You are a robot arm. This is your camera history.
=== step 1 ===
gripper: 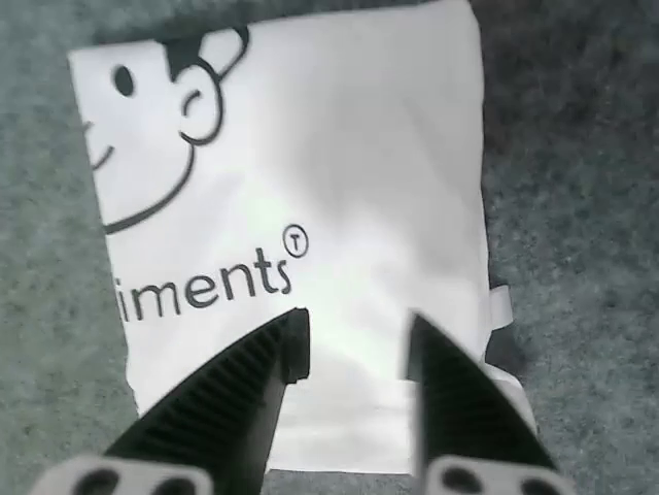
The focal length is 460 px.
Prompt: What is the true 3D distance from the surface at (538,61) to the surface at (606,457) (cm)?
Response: 14.1

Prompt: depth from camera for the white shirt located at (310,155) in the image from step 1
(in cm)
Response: 15.7

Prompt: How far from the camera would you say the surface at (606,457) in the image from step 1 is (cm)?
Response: 16.9

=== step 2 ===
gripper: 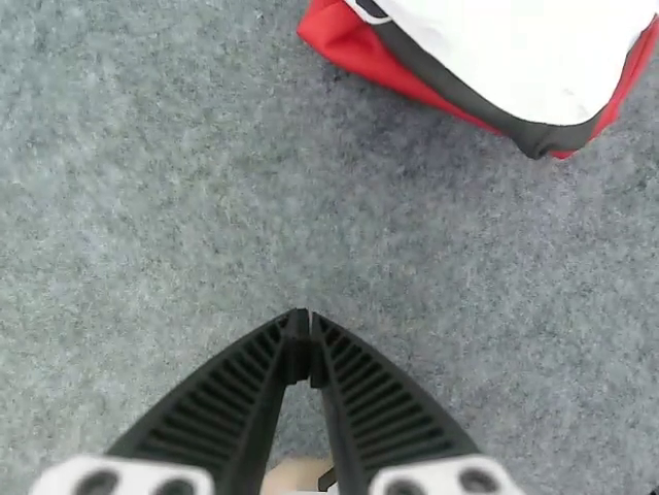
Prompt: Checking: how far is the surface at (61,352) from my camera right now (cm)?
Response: 24.3

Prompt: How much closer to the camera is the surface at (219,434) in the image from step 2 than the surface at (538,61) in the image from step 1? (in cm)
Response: 6.0

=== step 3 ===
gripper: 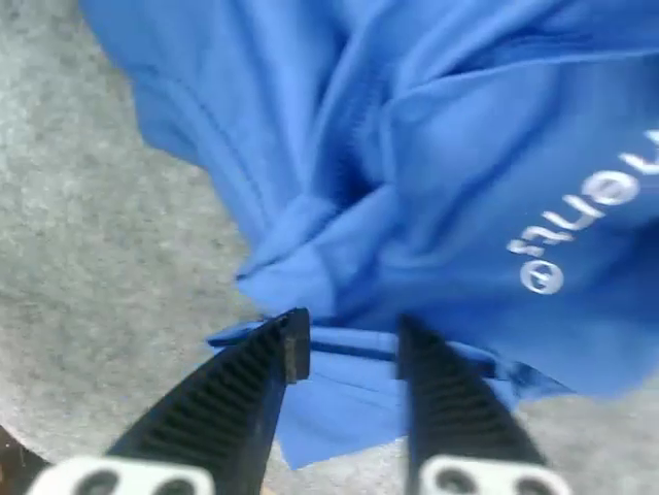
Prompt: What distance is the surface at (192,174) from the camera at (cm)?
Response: 16.7

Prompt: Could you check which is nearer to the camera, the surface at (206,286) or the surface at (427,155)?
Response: surface at (427,155)

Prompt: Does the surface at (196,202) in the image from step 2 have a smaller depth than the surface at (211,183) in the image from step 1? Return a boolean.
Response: False

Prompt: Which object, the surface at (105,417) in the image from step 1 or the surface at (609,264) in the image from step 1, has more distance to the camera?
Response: surface at (105,417) in the image from step 1

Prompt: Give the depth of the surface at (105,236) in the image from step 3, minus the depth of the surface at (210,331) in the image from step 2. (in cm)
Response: -6.0

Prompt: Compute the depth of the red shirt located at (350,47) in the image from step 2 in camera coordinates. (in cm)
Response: 21.7

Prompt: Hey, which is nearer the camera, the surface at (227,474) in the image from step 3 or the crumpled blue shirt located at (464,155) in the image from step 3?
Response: surface at (227,474) in the image from step 3

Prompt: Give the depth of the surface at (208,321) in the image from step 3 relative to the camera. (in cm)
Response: 19.6

